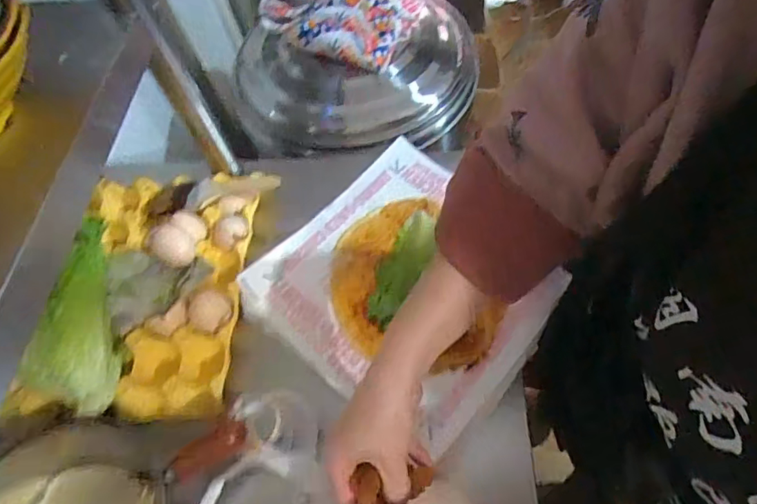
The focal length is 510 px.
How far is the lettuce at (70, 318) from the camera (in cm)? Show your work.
Opposite edges: (101, 220), (26, 393)
Physical size: about 18.7 cm
Size in the image = sqrt((101 - 26)^2 + (393 - 220)^2) = 189 px
Depth = focal length * physical size / size in the image = 510 * 18.7 / 189 = 50.5 cm
